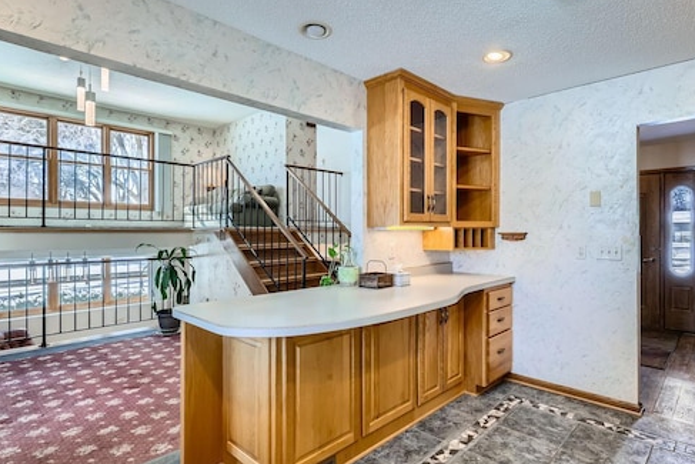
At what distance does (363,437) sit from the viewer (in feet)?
7.27

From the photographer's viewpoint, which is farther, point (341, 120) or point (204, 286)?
point (204, 286)

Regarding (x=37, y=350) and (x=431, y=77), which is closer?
(x=431, y=77)

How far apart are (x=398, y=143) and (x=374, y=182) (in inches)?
13.6

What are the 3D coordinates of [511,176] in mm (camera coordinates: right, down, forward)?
(1487, -500, 3405)

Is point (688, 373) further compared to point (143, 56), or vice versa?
point (688, 373)

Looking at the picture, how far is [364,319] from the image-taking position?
1.84 m

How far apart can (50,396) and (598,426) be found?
4.19 meters

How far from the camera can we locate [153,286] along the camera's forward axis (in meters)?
6.73

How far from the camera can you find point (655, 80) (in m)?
2.60

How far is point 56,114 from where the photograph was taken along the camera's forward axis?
6284 mm

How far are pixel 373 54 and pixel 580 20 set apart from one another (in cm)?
120

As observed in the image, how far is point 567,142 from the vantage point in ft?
9.98

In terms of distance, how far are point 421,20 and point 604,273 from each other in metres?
2.27

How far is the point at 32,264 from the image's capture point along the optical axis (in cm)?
500

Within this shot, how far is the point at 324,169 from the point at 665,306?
5.25 meters

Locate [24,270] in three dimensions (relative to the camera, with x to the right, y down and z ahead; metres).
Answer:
(-4.65, 0.57, 6.08)

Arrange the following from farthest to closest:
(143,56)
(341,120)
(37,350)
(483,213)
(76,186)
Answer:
1. (76,186)
2. (37,350)
3. (483,213)
4. (341,120)
5. (143,56)

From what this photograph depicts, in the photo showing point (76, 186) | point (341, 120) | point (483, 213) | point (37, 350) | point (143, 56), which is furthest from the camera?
point (76, 186)

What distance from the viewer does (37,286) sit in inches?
246

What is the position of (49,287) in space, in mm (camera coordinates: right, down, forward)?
(-4451, 848, 6249)

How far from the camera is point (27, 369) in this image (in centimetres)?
406

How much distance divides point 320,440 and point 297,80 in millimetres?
2153
